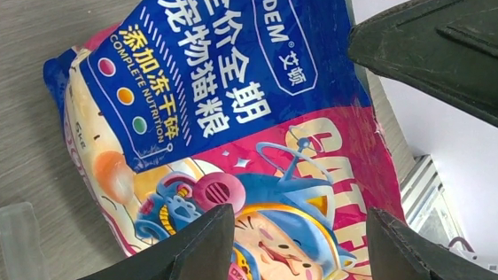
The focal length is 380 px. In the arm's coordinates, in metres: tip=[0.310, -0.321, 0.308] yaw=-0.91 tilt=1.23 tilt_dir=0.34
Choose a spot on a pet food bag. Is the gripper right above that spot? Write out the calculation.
Pet food bag: at (213, 99)
Spot straight below the gripper: (128, 232)
Gap right in the image ~ -0.003 m
Gap up in the image ~ 0.068 m
Image right, in the arm's axes = (cos(yaw), sin(yaw)) = (cos(-0.91), sin(-0.91)) = (0.614, -0.790)
Image up, in the arm's axes = (-sin(yaw), cos(yaw)) = (0.790, 0.614)
Move = gap right * image right + gap up * image up = -0.003 * (0.614, -0.790) + 0.068 * (0.790, 0.614) = (0.052, 0.044) m
New position = tip + move = (0.310, -0.321) + (0.052, 0.044) = (0.362, -0.277) m
Distance to move = sqrt(0.052**2 + 0.044**2) = 0.068 m
Lined up (within 0.02 m)? 0.068 >= 0.02, so no
